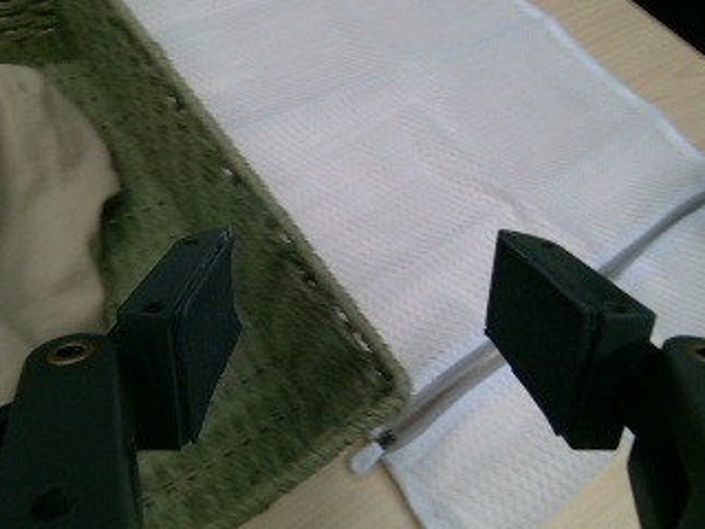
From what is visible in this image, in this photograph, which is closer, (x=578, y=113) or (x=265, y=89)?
(x=265, y=89)

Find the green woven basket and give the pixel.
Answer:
(230, 221)

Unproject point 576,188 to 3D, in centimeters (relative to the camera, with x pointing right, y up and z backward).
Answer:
(17.3, 5.9, -37.8)

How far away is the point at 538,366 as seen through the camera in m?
0.089

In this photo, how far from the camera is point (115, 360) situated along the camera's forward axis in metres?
0.068

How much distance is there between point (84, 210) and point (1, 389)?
4.14 inches

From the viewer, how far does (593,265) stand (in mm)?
342

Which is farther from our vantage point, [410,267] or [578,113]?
[578,113]

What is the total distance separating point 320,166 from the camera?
34.8 centimetres

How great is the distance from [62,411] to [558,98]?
0.462 metres

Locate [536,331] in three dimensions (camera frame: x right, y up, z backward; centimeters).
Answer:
(3.4, -1.2, -9.0)

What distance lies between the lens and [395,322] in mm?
298

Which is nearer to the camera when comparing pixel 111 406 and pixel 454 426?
pixel 111 406

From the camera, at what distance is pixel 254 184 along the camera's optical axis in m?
0.192

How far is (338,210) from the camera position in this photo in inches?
13.07

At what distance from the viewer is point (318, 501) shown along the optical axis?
245 mm

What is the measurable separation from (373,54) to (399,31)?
43 mm

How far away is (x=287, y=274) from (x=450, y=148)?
0.736 feet
